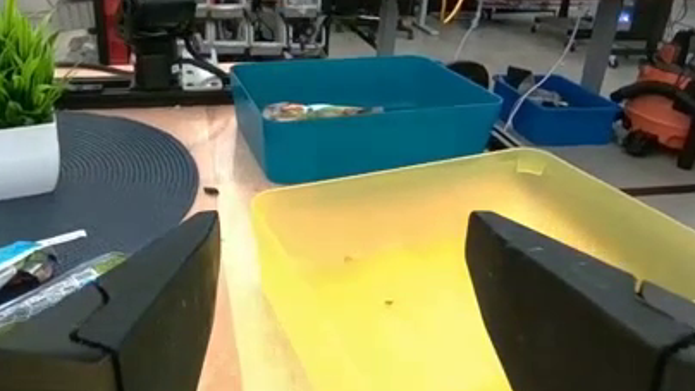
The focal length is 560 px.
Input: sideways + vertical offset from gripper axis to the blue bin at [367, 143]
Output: 0.058 m right and 0.131 m down
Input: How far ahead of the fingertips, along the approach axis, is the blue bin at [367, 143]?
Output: 0.384 m
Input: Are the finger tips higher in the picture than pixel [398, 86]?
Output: no
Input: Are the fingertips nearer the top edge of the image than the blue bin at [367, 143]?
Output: no
